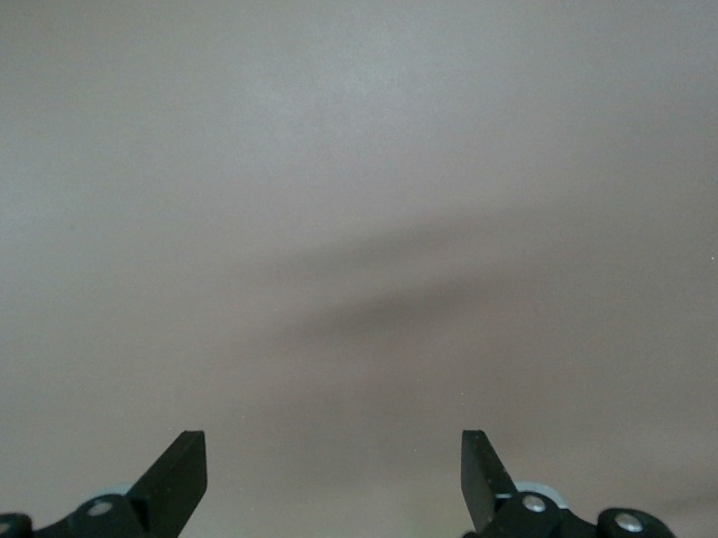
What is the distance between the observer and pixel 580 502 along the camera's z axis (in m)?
0.601

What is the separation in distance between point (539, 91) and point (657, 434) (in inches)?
18.53

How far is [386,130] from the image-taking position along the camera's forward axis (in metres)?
0.480

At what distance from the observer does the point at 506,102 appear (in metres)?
0.470

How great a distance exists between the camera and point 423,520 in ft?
2.019

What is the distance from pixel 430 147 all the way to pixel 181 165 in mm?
282

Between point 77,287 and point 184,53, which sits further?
point 77,287

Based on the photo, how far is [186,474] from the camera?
5.29 inches

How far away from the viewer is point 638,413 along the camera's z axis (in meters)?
0.566

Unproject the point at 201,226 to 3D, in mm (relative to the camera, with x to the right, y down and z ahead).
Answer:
(-189, -55, 510)

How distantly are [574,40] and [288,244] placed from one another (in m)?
0.381

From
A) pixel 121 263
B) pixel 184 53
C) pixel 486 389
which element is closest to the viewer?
pixel 184 53

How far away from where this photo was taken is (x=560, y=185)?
0.493 meters

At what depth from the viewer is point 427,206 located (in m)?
0.501

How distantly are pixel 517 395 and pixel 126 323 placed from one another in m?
0.508

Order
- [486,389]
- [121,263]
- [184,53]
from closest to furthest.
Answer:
[184,53] → [121,263] → [486,389]

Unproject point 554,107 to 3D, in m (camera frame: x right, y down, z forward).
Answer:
(0.210, -0.182, 0.471)

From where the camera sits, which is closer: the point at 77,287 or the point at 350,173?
the point at 350,173

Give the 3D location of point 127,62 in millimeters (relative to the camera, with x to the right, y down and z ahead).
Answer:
(-254, -229, 464)

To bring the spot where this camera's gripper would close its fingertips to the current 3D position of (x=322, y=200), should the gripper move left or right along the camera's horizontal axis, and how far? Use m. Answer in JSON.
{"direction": "left", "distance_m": 0.036}

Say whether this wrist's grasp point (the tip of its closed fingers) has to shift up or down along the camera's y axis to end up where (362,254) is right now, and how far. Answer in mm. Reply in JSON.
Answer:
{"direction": "up", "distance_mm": 85}

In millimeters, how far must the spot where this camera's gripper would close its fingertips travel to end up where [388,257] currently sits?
364

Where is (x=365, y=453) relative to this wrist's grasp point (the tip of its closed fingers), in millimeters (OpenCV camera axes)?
(14, 181, 423)

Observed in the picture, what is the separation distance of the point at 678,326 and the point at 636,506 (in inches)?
10.48

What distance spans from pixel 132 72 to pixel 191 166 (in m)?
0.113

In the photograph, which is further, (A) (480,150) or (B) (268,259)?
(B) (268,259)

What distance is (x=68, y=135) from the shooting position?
0.485 meters
